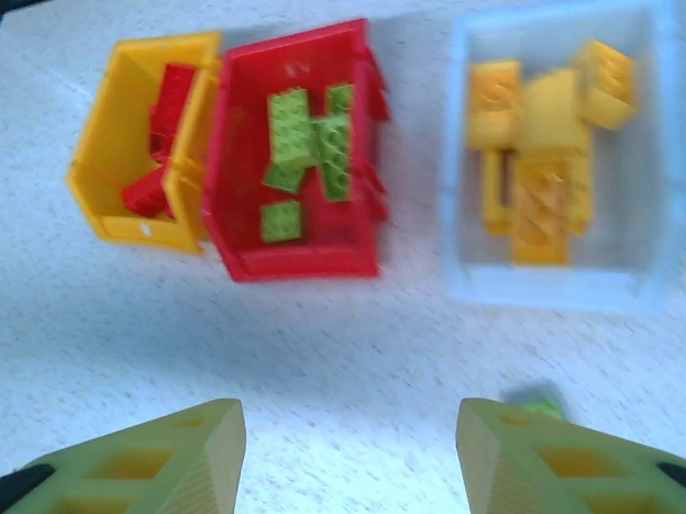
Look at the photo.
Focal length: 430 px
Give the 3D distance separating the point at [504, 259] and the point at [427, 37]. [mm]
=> 212 mm
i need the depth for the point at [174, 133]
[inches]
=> 15.0 in
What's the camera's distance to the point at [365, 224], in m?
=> 0.277 m
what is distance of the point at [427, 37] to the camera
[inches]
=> 14.8 in
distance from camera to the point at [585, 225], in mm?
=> 272 mm
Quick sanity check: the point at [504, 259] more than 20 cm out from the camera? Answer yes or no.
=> yes
